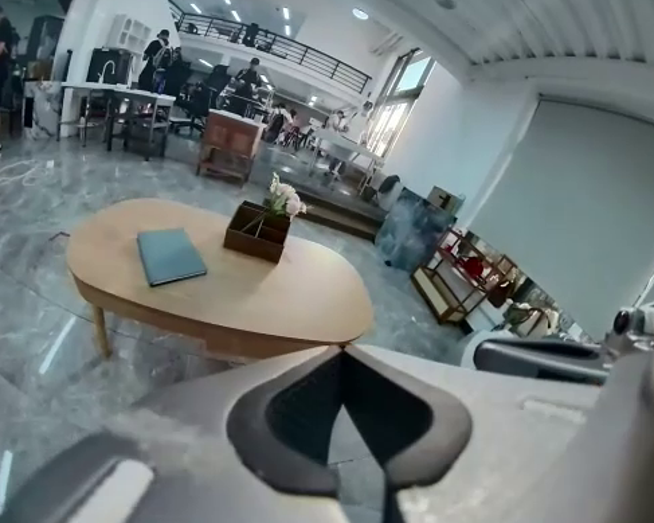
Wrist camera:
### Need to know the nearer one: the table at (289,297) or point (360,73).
table at (289,297)

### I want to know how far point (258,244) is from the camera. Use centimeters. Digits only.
62.8

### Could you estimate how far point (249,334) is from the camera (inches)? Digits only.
17.6

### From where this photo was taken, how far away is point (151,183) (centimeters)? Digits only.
147.8

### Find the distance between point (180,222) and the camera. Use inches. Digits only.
24.3

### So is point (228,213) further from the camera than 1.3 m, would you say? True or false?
True.

